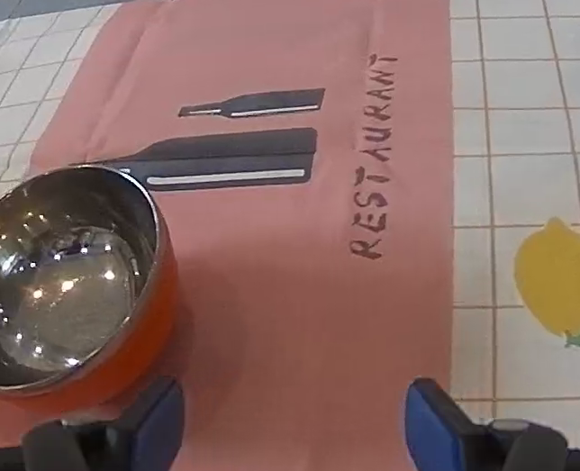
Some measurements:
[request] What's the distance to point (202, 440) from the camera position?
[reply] Approx. 312 millimetres.
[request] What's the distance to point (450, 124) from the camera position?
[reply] Approx. 394 millimetres.
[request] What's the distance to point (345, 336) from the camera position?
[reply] Approx. 328 millimetres.
